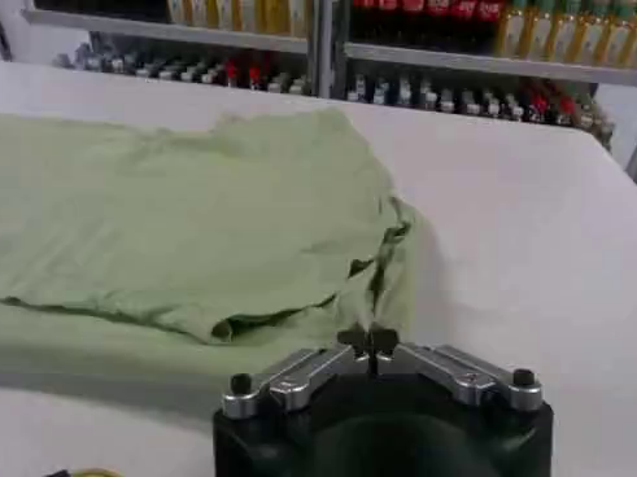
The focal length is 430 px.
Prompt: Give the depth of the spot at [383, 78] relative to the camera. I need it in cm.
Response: 97.1cm

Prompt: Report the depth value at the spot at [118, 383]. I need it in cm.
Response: 25.4cm

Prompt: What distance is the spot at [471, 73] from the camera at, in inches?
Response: 37.4in

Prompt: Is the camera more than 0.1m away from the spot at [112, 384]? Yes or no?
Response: Yes

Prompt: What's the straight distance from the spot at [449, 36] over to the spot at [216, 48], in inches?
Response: 21.2in

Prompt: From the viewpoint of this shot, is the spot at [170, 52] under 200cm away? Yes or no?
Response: Yes

